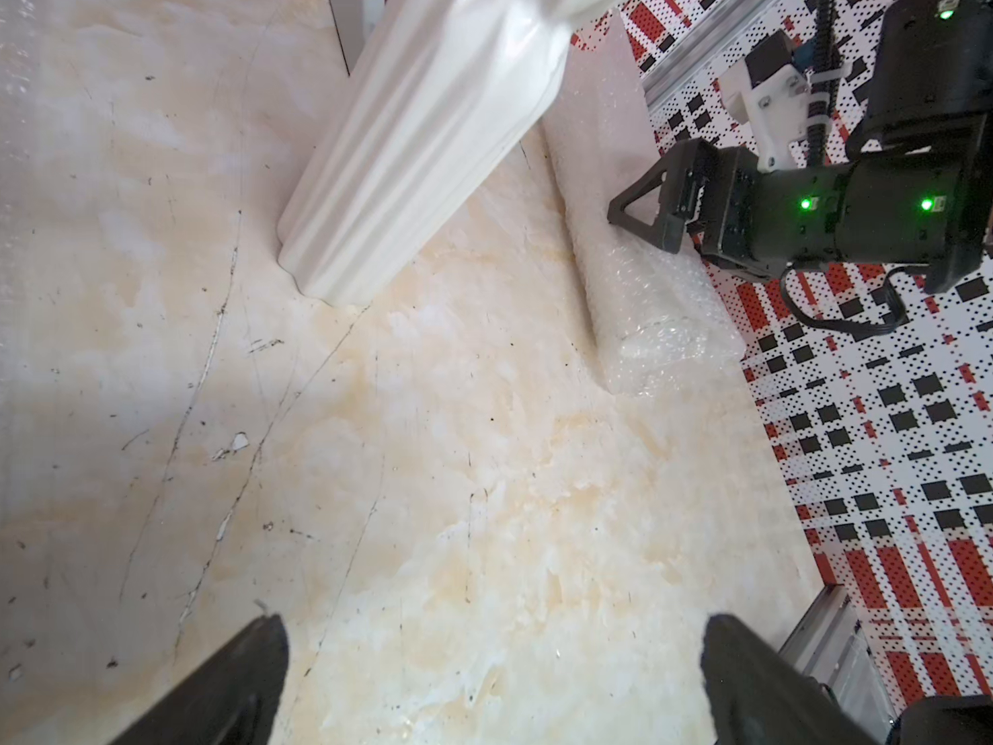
delta to the small white ribbed vase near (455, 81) (gripper frame): 0 in left, then 4 in up, then 4 in forward
TCP approach offset of the bubble wrap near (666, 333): 10 in
the bubble wrap lateral offset from jaws: 5 in right
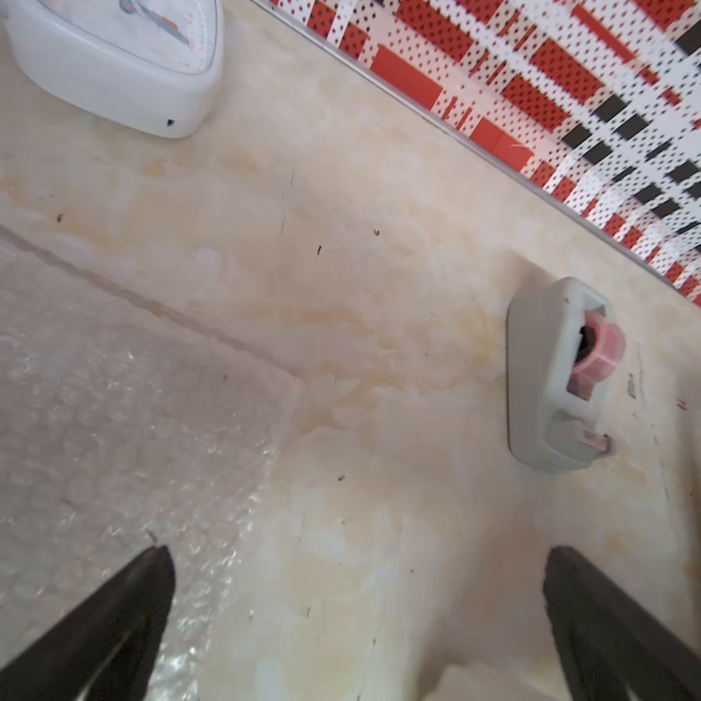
TCP approach offset of the bubble wrap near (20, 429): 2 in
the bubble wrap lateral offset from jaws: 5 in left
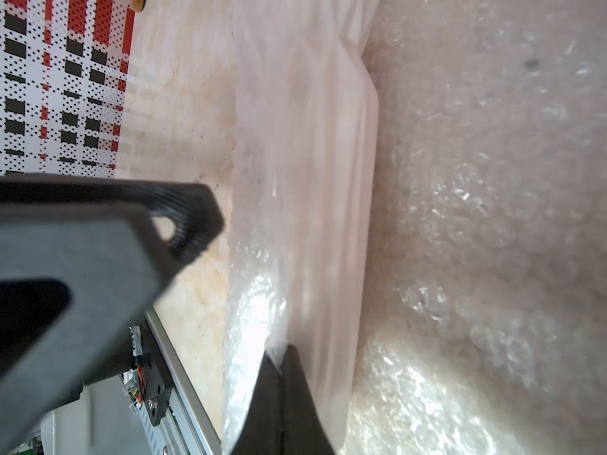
the bubble wrap near (499, 359) lateral offset from jaws: 3 in right
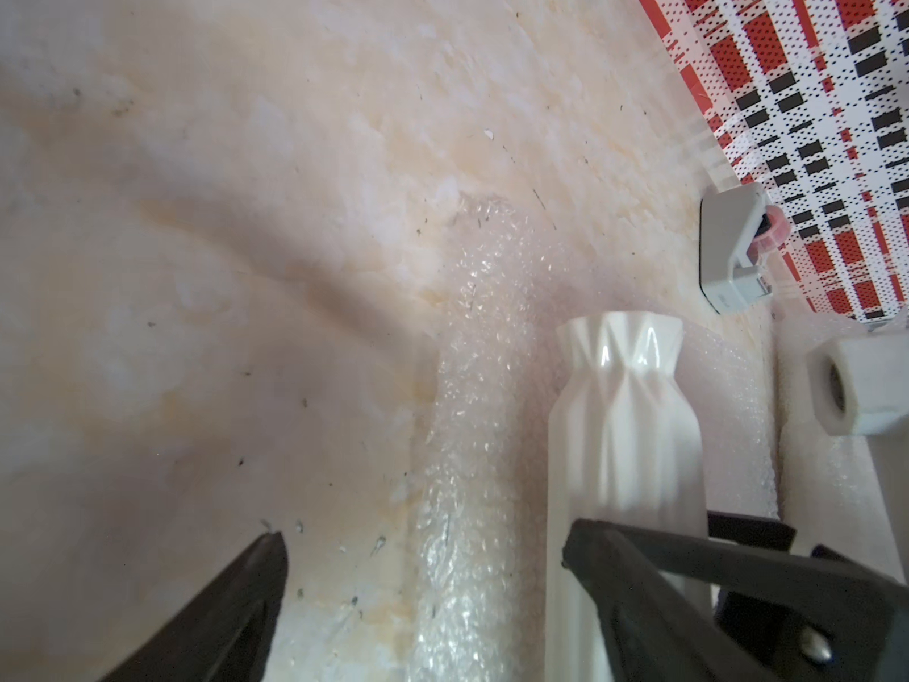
the bubble wrap near (523, 280) lateral offset from jaws: 2 in right
